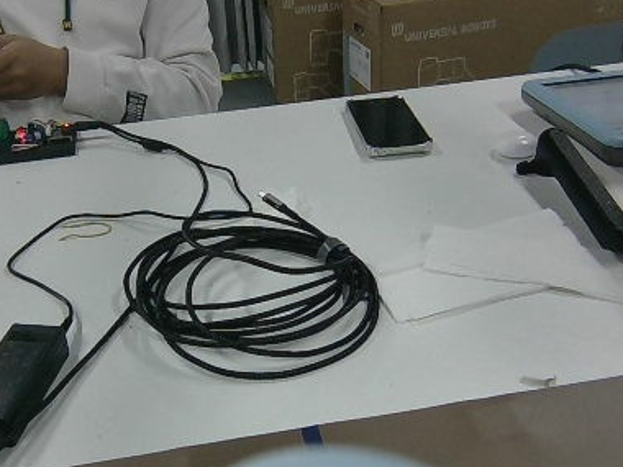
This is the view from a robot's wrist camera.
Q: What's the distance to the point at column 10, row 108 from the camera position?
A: The camera is separated from the point at column 10, row 108 by 113.4 cm.
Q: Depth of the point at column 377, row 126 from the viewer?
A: Along the camera's viewing axis, the point at column 377, row 126 is 95.9 cm out.
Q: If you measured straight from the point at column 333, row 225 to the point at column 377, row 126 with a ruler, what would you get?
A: From the point at column 333, row 225 to the point at column 377, row 126 it is 22.6 cm.
